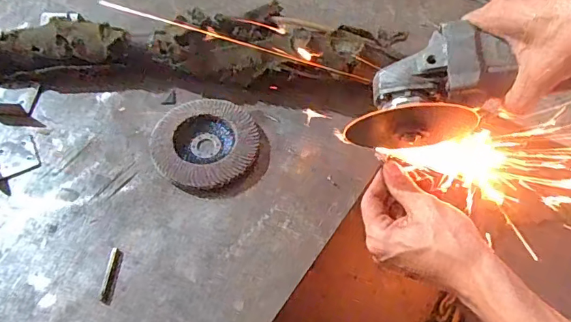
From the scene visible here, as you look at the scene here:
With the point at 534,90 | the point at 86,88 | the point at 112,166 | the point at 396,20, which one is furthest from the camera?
the point at 396,20

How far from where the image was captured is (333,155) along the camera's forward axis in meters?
0.452

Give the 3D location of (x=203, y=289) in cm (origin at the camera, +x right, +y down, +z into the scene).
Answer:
(-6.5, 10.1, 38.1)

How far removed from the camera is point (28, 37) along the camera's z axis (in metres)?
0.474

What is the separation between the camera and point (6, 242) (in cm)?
40.2

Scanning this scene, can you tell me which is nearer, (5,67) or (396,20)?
(5,67)

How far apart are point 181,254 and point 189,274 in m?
0.019

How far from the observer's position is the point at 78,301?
1.232ft

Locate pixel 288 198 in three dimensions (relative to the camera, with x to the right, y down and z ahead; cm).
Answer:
(0.3, 3.3, 42.7)

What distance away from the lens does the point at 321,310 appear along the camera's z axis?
0.558m

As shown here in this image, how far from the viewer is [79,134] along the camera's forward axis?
0.463 metres

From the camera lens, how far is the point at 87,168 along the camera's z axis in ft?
1.452

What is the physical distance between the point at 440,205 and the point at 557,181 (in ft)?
0.607

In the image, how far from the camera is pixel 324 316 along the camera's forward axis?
1.822ft

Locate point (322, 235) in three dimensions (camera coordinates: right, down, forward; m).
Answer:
(0.031, 0.062, 0.409)

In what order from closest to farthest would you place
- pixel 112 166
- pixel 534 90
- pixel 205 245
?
pixel 534 90 < pixel 205 245 < pixel 112 166

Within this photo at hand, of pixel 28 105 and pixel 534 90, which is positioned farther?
pixel 28 105

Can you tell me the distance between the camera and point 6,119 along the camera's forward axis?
0.465m

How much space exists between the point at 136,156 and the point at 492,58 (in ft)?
1.033

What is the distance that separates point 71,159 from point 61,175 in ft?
0.061

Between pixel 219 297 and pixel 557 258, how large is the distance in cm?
44.1

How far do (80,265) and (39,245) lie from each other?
0.041 m

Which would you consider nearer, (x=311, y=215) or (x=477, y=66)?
(x=477, y=66)
